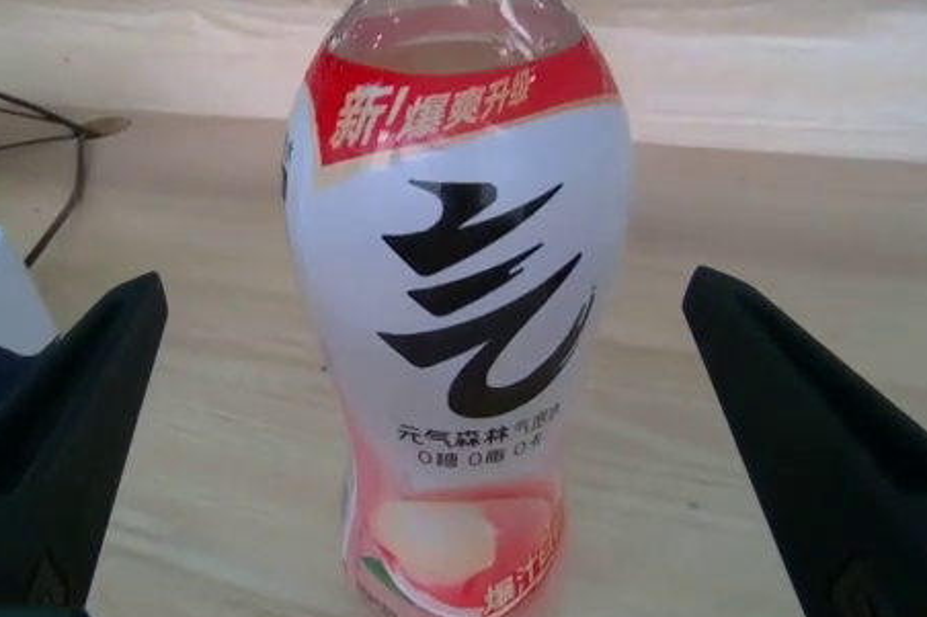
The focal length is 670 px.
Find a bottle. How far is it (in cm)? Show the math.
Position in the image: (458, 361)
Edge pixels: (306, 291), (606, 291)
Size in the image = 606 − 306 = 300 px
Actual size ≈ 5.3 cm
Distance from the camera = focal length × actual size ÷ size in the image = 670 × 5.3 ÷ 300 = 11.8 cm
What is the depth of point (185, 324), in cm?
32.6
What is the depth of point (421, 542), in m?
0.156
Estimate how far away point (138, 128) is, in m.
0.541
